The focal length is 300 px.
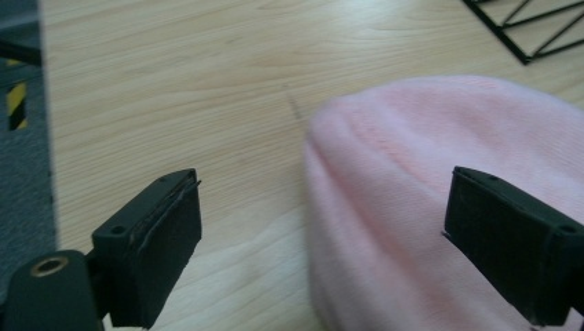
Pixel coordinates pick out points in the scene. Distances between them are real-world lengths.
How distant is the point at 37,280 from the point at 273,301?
0.350 feet

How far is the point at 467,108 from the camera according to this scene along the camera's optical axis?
0.630 ft

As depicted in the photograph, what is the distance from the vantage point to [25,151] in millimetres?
832

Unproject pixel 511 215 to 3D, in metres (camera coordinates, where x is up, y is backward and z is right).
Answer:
(-0.012, -0.073, 0.054)

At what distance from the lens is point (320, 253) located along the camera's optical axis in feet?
0.51

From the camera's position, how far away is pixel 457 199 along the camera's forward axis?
0.09 m

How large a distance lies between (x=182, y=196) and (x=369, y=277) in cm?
10.6

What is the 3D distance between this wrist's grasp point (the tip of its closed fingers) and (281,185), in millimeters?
60

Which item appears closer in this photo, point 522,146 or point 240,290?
point 240,290

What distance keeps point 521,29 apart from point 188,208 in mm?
267

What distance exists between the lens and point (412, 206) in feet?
0.54

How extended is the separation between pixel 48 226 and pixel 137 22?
0.76 meters

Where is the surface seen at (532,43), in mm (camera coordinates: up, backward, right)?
(89, -216, 174)

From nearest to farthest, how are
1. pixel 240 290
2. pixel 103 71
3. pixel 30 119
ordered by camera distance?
pixel 240 290 → pixel 103 71 → pixel 30 119

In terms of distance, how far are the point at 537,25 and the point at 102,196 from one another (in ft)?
1.06

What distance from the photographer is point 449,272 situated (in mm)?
150

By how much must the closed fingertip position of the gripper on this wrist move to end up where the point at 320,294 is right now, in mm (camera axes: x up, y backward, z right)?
(-56, -33, 4)

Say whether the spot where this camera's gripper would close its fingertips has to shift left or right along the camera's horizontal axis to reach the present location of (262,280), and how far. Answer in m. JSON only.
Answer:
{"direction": "left", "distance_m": 0.025}

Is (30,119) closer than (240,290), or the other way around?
(240,290)

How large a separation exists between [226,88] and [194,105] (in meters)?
0.02

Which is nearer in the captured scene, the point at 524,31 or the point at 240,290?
the point at 240,290

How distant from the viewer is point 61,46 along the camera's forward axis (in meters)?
0.22

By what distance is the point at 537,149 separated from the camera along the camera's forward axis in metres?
0.18

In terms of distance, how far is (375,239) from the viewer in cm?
15.7

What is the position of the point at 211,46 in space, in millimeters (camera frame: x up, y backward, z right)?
(88, -219, -60)

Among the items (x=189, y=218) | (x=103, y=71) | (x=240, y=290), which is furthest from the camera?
(x=103, y=71)

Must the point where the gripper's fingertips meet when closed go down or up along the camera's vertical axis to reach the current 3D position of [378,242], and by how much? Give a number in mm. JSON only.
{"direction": "down", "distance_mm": 33}
